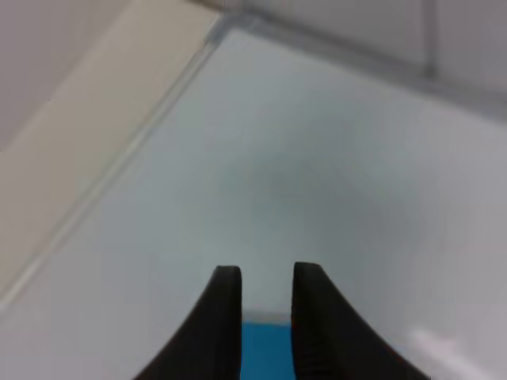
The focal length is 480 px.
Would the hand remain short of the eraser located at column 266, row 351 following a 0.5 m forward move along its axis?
nope

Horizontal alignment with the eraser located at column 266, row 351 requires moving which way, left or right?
right

